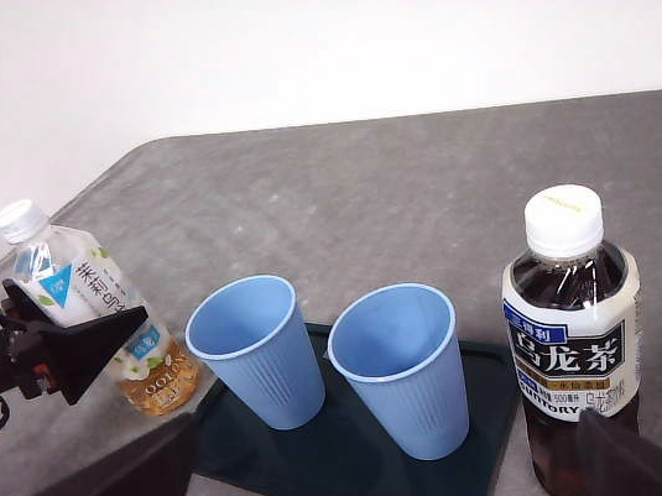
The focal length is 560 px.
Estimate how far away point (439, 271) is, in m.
0.525
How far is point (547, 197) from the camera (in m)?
0.238
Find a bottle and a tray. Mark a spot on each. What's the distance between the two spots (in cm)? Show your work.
Bottle: pixel (571, 290), depth ≈ 23.1 cm
Tray: pixel (340, 466), depth ≈ 39.8 cm
Gap across the image ≈ 16.6 cm
Depth gap = 39.8 − 23.1 = 16.7 cm
Straight-line distance = √(gap across the image² + depth gap²) = √(16.6² + 16.7²) = 23.5 cm
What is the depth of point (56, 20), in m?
0.840
